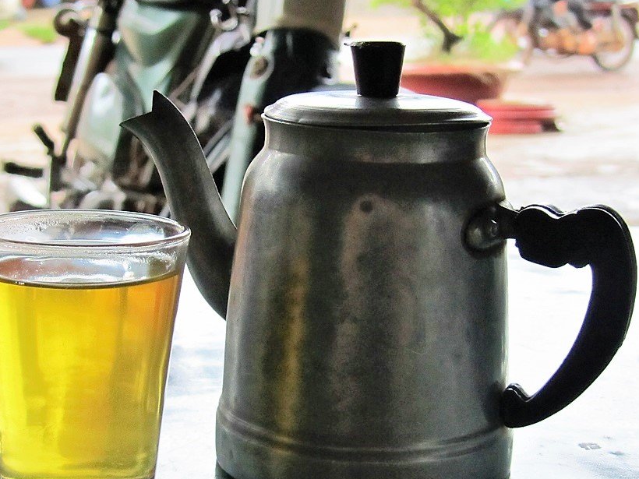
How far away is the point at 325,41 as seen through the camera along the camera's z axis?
209 cm

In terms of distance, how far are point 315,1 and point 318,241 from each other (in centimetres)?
147

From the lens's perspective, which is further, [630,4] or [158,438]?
[630,4]

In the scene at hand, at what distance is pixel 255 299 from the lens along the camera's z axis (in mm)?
653

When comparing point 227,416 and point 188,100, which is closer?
point 227,416

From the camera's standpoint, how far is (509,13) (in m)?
8.09

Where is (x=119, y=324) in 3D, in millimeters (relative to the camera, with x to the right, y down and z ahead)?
(-111, 47, 595)

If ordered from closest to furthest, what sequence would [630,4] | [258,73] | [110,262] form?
[110,262] < [258,73] < [630,4]

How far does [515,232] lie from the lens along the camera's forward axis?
633mm

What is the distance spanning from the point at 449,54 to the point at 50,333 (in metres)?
5.52

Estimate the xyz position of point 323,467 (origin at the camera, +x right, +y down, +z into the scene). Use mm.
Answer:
(3, 134, 633)

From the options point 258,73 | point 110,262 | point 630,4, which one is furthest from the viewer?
point 630,4

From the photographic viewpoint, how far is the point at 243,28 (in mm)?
2511

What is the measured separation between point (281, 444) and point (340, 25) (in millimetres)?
1554

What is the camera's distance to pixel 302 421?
63 centimetres

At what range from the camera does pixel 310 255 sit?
63 cm

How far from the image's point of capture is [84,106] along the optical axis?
2717mm

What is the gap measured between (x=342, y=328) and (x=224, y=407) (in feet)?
0.37

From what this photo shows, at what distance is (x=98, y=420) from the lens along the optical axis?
1.97ft

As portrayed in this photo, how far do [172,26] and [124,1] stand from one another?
0.90 ft

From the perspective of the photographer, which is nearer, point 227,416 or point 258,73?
point 227,416

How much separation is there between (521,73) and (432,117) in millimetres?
7238

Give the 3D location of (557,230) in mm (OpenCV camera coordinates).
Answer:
(137, -5, 623)
